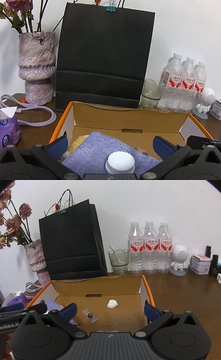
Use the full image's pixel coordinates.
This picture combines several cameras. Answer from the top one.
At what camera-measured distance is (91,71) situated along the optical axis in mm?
375

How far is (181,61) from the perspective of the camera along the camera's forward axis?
48.0cm

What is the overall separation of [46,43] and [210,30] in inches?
25.34

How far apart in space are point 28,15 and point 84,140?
0.355 metres

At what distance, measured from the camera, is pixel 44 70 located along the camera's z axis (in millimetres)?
375

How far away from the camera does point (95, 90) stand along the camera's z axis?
392 millimetres

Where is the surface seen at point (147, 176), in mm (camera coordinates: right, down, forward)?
(19, 43, 56)

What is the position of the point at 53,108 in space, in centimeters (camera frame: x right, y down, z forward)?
(-18.4, 5.9, 40.4)

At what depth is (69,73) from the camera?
36.9 cm

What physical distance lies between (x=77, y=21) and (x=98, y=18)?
5.7 cm

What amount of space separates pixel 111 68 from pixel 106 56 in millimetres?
36

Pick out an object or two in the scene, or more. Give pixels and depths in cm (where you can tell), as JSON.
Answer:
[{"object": "purple cloth", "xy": [104, 150], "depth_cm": 18.9}, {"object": "lilac cable", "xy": [52, 117]}, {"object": "cardboard box", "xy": [130, 117], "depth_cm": 33.4}, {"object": "white ribbed bottle cap", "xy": [120, 163], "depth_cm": 15.7}]

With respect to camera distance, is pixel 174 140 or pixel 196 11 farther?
pixel 196 11

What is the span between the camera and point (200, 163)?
5.8 centimetres

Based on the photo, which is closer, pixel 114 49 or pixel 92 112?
pixel 92 112

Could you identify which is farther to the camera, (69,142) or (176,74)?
(176,74)

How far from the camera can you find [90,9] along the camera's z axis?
327 millimetres

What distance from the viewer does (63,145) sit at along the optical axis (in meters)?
0.117
